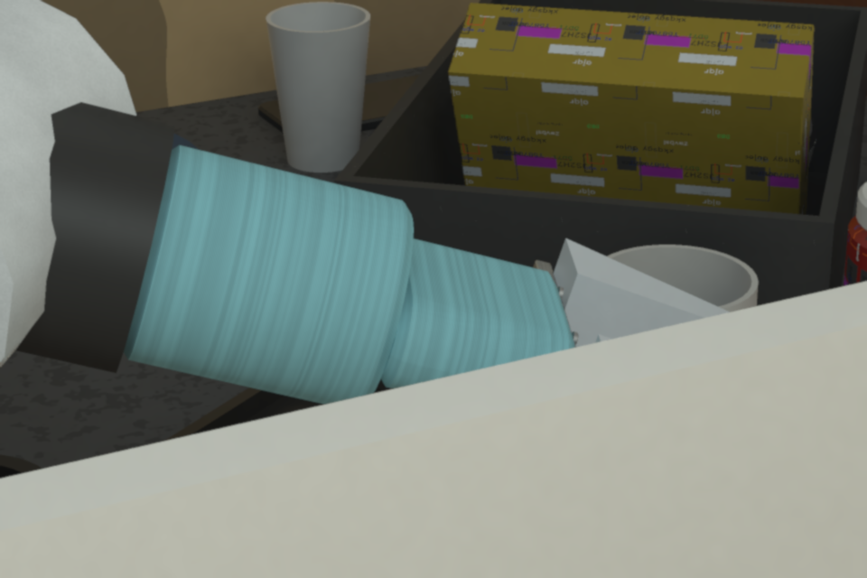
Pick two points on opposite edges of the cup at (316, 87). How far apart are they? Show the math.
Physical size: about 6.0 cm
Endpoints: (276, 87), (364, 87)
Size in the image = 364 - 276 = 88 px
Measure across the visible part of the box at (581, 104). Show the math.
Physical size: about 20.5 cm
Endpoints: (452, 96), (810, 119)
Size in the image = sqrt((810 - 452)^2 + (119 - 96)^2) = 359 px
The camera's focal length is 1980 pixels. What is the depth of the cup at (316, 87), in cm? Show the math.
Distance = focal length * physical size / size in the image = 1980 * 6.0 / 88 = 135.0 cm
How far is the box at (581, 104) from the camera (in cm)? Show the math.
Distance = focal length * physical size / size in the image = 1980 * 20.5 / 359 = 113.1 cm
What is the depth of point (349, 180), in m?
1.047
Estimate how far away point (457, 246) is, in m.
1.045
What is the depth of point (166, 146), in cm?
60.4
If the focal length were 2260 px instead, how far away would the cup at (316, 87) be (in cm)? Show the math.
Distance = focal length * physical size / size in the image = 2260 * 6.0 / 88 = 154.1 cm
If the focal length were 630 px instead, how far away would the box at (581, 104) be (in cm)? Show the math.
Distance = focal length * physical size / size in the image = 630 * 20.5 / 359 = 36.0 cm
